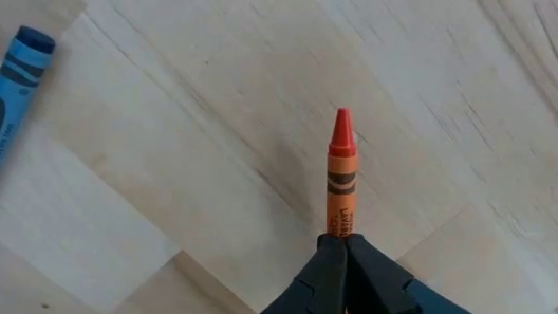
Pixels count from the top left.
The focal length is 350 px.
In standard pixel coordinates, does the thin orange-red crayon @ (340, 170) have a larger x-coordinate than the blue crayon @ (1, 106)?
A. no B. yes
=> B. yes
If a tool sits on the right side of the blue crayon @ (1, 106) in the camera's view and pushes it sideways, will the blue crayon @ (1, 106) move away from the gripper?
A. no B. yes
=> B. yes
